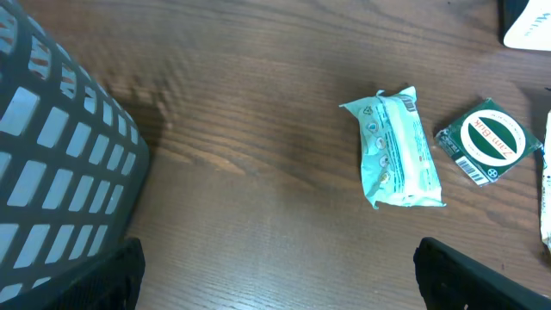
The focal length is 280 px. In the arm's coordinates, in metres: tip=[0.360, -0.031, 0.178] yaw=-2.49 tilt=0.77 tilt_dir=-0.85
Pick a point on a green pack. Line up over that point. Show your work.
Green pack: at (486, 142)
Going straight down, the gripper lands at: (287, 249)
Error right in the image ≈ 0.188 m
Error up in the image ≈ 0.097 m
Image right, in the arm's axes = (cos(yaw), sin(yaw)) = (cos(-2.49), sin(-2.49)) = (-0.795, -0.606)
Image up, in the arm's axes = (-sin(yaw), cos(yaw)) = (0.606, -0.795)
Move = error right · image right + error up · image up = 0.188 · (-0.795, -0.606) + 0.097 · (0.606, -0.795) = (-0.091, -0.191) m
Target = tip + move = (0.360, -0.031) + (-0.091, -0.191) = (0.269, -0.222) m
Distance to move = √((-0.091)² + (-0.191)²) = 0.212 m
Lined up to begin with (within 0.02 m)? 0.212 ≥ 0.02, so no
